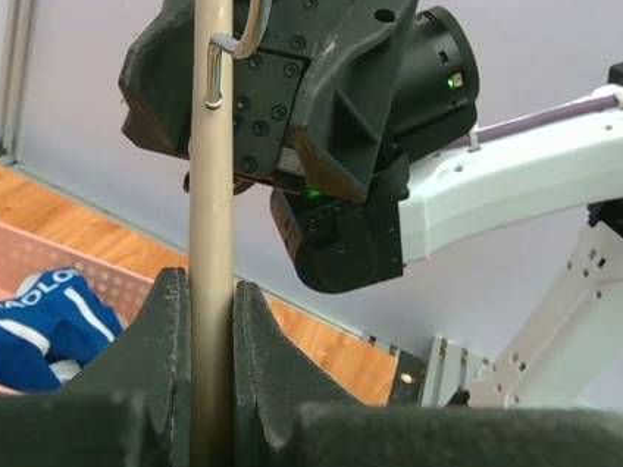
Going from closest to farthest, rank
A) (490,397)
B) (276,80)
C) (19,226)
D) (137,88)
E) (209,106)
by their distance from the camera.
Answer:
(209,106) → (137,88) → (276,80) → (490,397) → (19,226)

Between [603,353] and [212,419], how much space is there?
447 mm

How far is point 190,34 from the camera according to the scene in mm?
202

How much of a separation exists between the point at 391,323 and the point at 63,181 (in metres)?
0.56

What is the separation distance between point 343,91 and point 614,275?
0.32 metres

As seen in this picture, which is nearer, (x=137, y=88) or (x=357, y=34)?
(x=137, y=88)

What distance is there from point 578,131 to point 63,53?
0.76m

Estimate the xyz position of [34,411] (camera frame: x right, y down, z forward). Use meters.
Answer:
(-0.015, 0.010, 0.033)

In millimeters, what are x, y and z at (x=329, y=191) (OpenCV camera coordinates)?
(6, -15, 232)

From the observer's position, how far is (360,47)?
8.23 inches

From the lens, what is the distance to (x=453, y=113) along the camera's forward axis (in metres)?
0.35

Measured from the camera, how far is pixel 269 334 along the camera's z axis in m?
0.11

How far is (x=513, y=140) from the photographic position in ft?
1.29

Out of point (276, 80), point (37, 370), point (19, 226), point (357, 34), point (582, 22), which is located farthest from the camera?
point (19, 226)

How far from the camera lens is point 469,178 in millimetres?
375

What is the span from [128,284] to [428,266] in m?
0.41

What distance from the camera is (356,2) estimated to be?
0.751ft

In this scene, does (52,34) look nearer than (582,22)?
No

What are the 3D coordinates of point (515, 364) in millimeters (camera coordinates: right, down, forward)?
(159, 104, 533)

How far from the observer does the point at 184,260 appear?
0.87 m

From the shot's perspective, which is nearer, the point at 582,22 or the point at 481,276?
the point at 582,22

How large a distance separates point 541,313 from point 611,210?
0.10 m

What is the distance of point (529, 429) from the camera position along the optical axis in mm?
36
